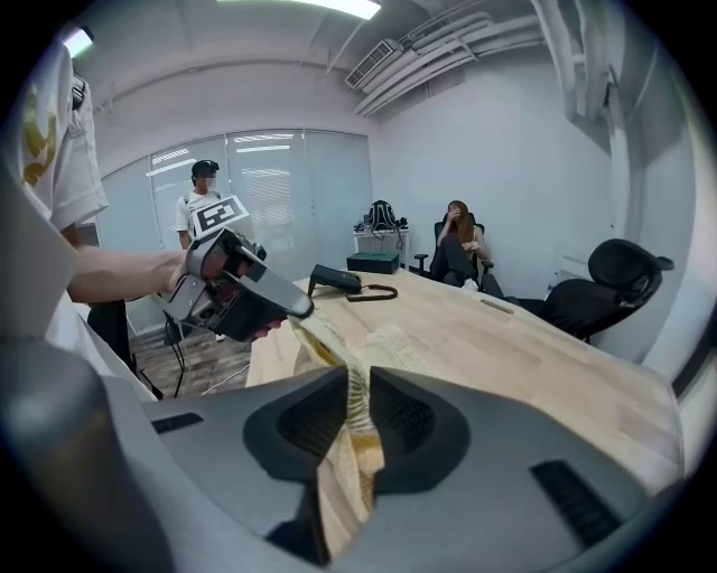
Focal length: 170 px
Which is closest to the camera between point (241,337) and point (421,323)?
It's point (241,337).
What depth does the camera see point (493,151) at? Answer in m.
Point (493,151) sits about 1.11 meters away.
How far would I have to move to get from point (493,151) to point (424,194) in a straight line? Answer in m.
Estimated: 0.95 meters.
